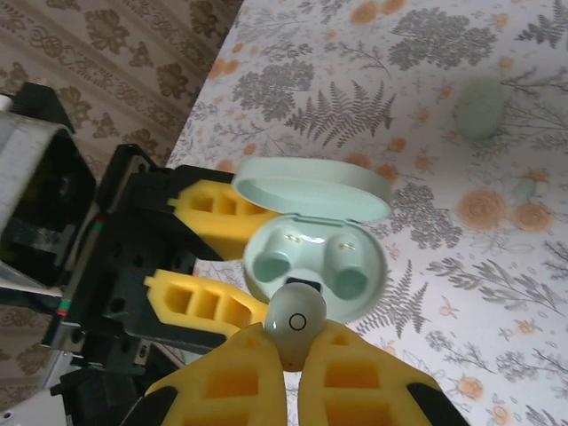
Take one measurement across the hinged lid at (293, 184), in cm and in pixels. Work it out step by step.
True size ≈ 5.5 cm
Edge pixels: (233, 178), (390, 195)
Size in the image = √((390 - 233)² + (195 - 178)²) = 158 px
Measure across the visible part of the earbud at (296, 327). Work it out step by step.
True size ≈ 1.2 cm
Edge pixels: (268, 312), (315, 337)
Size in the image = √((315 - 268)² + (337 - 312)²) = 53 px
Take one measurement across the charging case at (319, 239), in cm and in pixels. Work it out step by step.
True size ≈ 5.3 cm
Edge pixels: (252, 236), (378, 243)
Size in the image = √((378 - 252)² + (243 - 236)²) = 126 px
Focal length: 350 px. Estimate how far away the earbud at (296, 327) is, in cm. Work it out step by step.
Depth = focal length · true size / size in the image = 350 · 1.2 / 53 = 7.9 cm
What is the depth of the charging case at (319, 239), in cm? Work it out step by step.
Depth = focal length · true size / size in the image = 350 · 5.3 / 126 = 14.7 cm
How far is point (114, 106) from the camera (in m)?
0.602
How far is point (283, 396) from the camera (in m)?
0.061
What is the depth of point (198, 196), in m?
0.153
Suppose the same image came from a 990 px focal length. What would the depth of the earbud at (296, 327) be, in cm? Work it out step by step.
Depth = focal length · true size / size in the image = 990 · 1.2 / 53 = 22.4 cm
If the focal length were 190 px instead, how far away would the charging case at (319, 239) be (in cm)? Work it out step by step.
Depth = focal length · true size / size in the image = 190 · 5.3 / 126 = 8.0 cm
